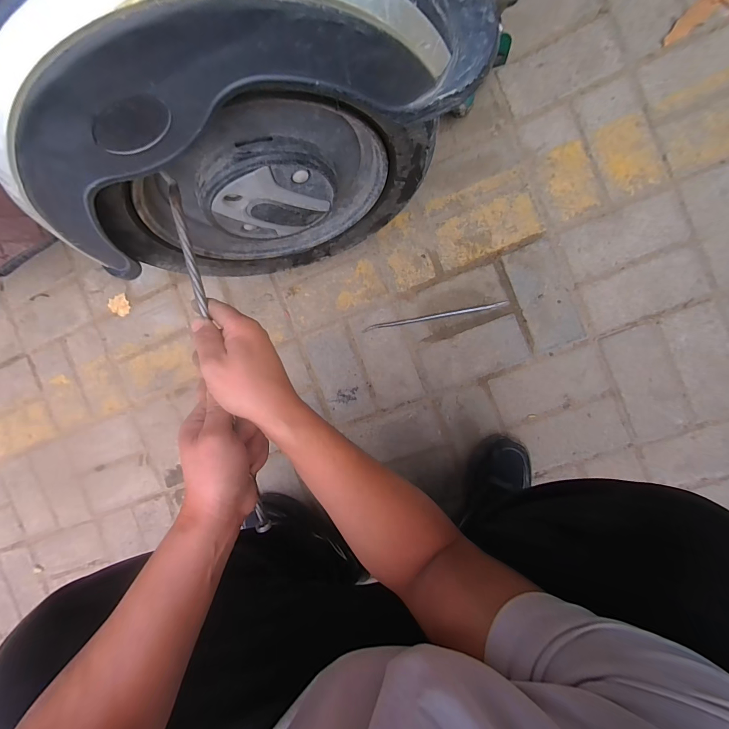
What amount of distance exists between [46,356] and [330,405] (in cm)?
64.2

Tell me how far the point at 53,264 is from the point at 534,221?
0.96m

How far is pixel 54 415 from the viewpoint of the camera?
2.450 feet

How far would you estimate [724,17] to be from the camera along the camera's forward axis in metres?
0.53

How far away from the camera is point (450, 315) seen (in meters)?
0.62

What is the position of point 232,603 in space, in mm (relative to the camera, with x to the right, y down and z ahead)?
(-188, 339, 478)

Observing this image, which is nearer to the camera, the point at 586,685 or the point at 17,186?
the point at 586,685

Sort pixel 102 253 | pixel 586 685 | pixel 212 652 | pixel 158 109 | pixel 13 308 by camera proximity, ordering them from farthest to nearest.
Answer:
pixel 13 308, pixel 212 652, pixel 102 253, pixel 158 109, pixel 586 685

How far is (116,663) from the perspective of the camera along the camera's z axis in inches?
9.20

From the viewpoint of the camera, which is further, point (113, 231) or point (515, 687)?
point (113, 231)

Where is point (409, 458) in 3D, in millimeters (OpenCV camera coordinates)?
(86, 178, 638)

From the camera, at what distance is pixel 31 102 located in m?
0.20

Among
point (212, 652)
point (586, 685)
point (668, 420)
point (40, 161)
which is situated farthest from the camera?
point (668, 420)

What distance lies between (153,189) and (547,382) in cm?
63.1

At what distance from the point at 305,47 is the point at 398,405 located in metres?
0.53

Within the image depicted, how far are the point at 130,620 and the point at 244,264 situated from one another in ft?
1.38

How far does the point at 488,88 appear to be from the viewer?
0.58 metres

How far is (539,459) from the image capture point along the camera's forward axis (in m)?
0.61

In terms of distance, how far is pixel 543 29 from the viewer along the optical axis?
0.56 metres

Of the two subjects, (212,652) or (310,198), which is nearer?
(310,198)

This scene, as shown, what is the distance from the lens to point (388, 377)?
643mm

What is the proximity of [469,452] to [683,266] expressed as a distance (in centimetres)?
46.3

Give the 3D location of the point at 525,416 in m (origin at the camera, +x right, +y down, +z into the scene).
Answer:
(0.292, 0.094, 0.612)
